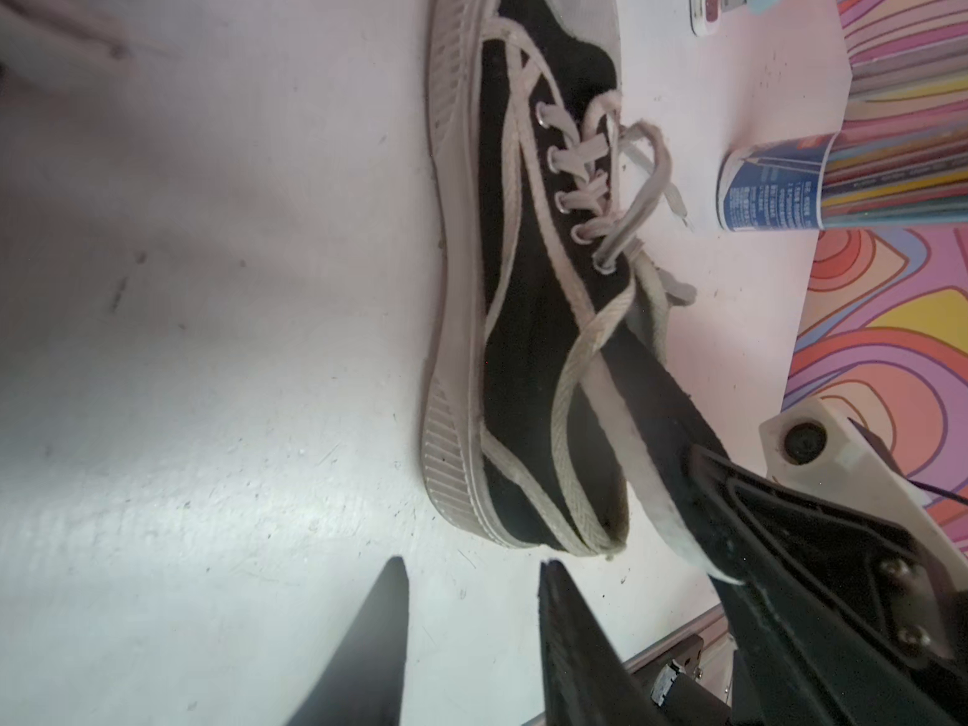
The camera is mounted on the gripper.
In a NumPy image array indexed as img[row, col] with row 0 at the top, is the row index of the white shoelace located at 611,225 larger than that of the shoe located at 532,436?

no

A scan reads the image's pixels row by row starting from the bottom. Which does it reach first, the white shoelace located at 611,225 or the shoe located at 532,436?

the shoe

Gripper's trailing side when heading for the white shoelace located at 611,225, camera view: left or right?

left

